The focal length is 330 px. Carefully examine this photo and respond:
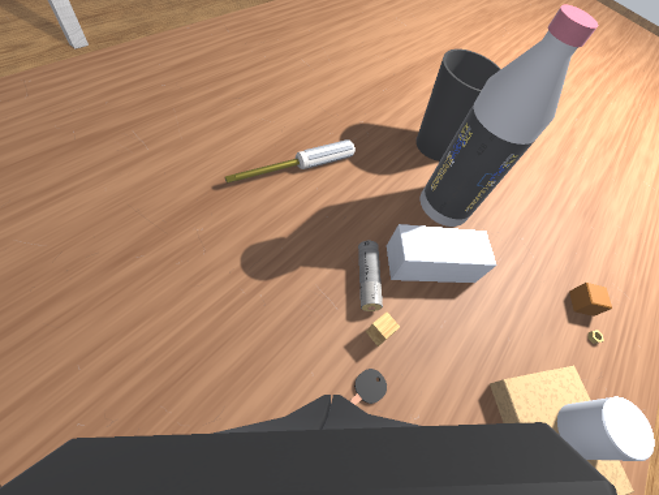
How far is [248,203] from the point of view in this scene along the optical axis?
361mm

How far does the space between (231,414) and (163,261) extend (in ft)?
0.493

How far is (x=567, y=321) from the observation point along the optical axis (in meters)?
0.344

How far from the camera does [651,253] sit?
1.398 feet

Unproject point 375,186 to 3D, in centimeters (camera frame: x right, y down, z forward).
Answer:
(5.9, -7.4, 40.5)

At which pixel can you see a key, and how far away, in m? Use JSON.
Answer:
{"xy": [369, 387], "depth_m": 0.274}

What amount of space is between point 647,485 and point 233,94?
139.5 cm

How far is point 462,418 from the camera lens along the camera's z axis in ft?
0.895

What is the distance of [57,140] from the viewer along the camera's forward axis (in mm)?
367

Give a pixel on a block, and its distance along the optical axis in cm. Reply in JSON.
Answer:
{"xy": [439, 254], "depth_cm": 31.2}

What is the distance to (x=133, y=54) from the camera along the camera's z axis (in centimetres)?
45.8

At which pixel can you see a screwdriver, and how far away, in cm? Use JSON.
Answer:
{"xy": [302, 159], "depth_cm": 38.4}

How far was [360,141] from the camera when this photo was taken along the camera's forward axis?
0.445 m

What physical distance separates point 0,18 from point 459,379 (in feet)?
6.449

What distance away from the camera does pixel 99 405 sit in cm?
24.6

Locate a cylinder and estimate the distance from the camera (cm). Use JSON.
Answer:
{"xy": [607, 430], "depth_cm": 21.5}

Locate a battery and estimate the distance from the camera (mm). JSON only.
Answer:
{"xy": [370, 276], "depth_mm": 312}

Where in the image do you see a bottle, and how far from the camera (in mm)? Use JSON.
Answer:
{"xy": [504, 120], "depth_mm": 273}

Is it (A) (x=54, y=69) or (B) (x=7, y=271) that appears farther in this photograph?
(A) (x=54, y=69)

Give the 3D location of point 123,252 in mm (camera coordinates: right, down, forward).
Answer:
(-182, 5, 312)

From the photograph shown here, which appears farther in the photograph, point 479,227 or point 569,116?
point 569,116

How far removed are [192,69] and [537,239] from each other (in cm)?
50.2
